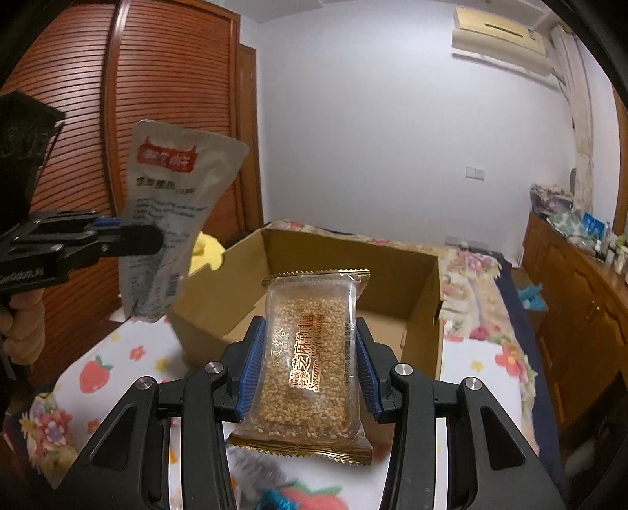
Which one is closer up, the spot at pixel (242,327) or the sesame candy pack @ (309,353)? Answer: The sesame candy pack @ (309,353).
Which is farther from the spot the photo was taken from, the spot at pixel (213,199) or the spot at pixel (440,413)? Answer: The spot at pixel (213,199).
Distance from the sesame candy pack @ (309,353) to the spot at pixel (162,433)? Answer: 7.1 cm.
The spot at pixel (245,366) is less than 4 cm from camera, true? Answer yes or no. Answer: No.
